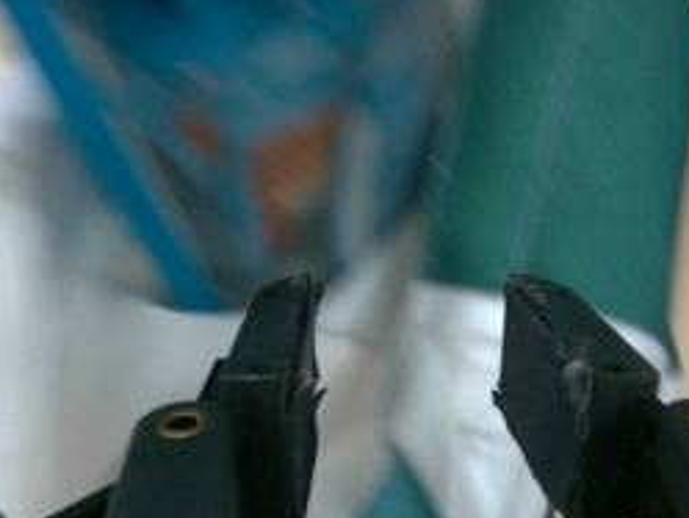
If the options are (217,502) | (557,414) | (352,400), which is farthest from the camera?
(352,400)

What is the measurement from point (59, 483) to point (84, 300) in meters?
0.066

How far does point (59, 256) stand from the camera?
23.3 cm

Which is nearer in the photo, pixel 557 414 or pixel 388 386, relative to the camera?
pixel 557 414

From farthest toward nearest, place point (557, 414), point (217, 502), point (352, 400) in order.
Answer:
point (352, 400), point (557, 414), point (217, 502)

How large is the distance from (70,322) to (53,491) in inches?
2.34

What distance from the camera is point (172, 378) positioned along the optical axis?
203 mm

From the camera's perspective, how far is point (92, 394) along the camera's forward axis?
0.203 meters

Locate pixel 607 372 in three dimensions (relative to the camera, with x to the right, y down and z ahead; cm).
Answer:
(3.2, 1.4, 7.2)

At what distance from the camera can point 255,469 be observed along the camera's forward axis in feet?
0.241

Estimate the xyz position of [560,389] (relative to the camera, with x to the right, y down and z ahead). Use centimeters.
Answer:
(2.9, 1.7, 7.8)

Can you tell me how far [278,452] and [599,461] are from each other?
4.0 centimetres

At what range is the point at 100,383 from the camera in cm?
20.5

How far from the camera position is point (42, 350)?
0.212 m

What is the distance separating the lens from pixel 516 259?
194mm

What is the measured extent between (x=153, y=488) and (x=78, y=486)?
0.151m

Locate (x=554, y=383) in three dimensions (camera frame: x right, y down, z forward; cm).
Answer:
(2.9, 1.7, 8.0)

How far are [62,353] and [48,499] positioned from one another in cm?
5.0

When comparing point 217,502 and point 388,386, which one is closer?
point 217,502

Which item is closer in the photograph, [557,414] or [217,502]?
[217,502]

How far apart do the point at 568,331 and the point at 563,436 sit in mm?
15

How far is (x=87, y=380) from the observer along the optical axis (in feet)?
0.676

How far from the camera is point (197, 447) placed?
65 millimetres
